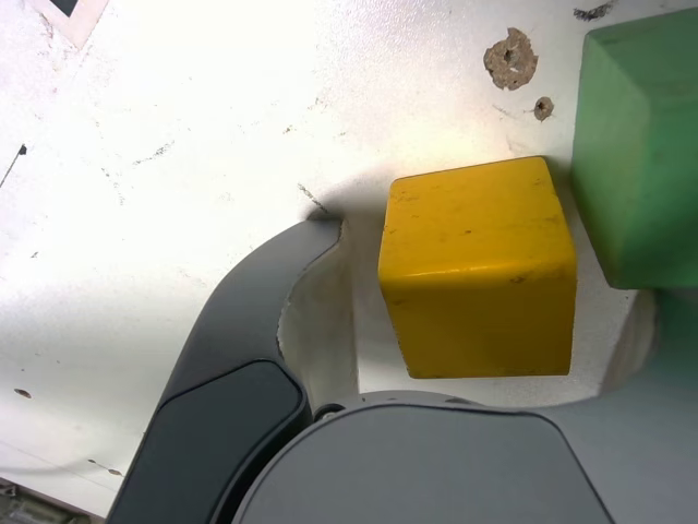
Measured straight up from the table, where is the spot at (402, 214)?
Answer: It's 0.7 inches up.
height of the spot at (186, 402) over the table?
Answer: It's 2.9 inches up.
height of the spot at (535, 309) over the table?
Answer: Its height is 1.6 inches.
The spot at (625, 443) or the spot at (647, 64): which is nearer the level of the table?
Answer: It's the spot at (647, 64).
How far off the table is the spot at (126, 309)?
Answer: It's 0.0 inches up.
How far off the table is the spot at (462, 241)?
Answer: Its height is 1.2 inches.
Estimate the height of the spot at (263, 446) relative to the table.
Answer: It's 3.2 inches up.
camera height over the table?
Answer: The camera is at 4.2 inches.
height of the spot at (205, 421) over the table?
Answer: Its height is 3.1 inches.
